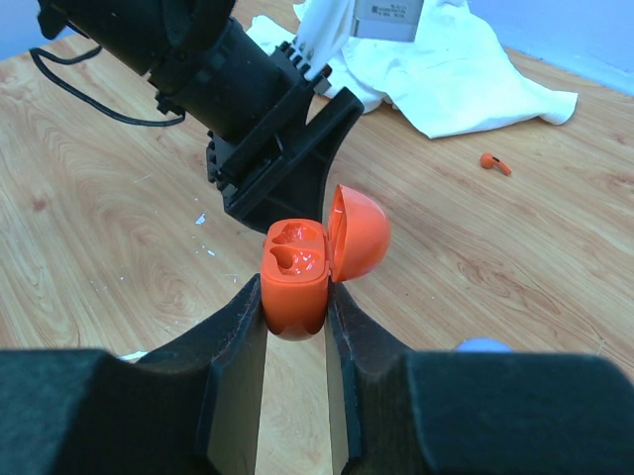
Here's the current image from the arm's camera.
Along the camera's viewing axis, the spot at pixel <502, 278> is 31.6 centimetres out.
The z-distance from the camera to the spot at pixel <417, 289> is 31.4 centimetres.
The depth of the spot at pixel <290, 14> is 62.0 centimetres.
The spot at pixel <319, 389> and the spot at pixel <387, 205> are 18.2 centimetres apart.
